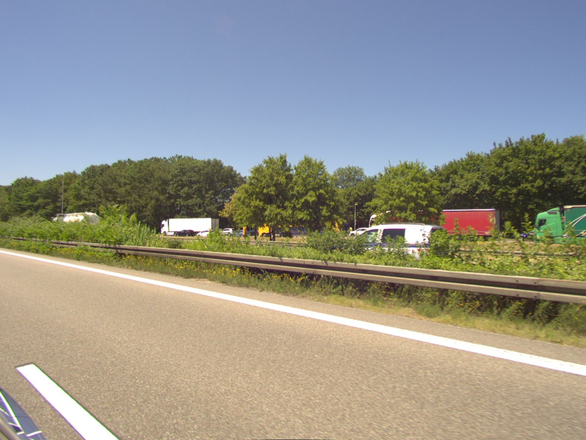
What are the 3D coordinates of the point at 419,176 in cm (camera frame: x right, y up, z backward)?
(1235, 415, -3560)

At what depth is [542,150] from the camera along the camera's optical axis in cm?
4876

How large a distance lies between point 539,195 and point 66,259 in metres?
55.7

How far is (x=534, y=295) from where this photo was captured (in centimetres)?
513

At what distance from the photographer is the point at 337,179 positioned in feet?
150

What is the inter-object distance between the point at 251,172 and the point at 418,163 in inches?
747

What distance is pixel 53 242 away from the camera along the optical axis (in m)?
18.8

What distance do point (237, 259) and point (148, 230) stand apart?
7.43 m

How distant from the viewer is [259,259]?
29.2 ft

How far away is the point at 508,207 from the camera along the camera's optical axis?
5261 cm

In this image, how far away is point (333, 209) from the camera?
151 feet

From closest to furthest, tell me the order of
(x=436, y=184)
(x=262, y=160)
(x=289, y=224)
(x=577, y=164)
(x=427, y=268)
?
(x=427, y=268)
(x=436, y=184)
(x=289, y=224)
(x=262, y=160)
(x=577, y=164)

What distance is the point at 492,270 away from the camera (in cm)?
614

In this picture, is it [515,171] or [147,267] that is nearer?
[147,267]

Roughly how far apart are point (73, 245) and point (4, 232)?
13.8 metres

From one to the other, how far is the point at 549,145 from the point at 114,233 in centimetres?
5543

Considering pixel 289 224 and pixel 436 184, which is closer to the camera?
pixel 436 184

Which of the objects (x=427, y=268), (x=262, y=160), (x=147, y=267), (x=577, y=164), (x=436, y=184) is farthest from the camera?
(x=577, y=164)

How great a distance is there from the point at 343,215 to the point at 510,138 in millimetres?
27345

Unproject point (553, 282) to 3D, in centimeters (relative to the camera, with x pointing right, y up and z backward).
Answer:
(354, -83, -496)

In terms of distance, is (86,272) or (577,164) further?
(577,164)

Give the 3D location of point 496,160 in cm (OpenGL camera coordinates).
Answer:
(2916, 838, -5228)

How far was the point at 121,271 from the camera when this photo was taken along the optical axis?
11.5m
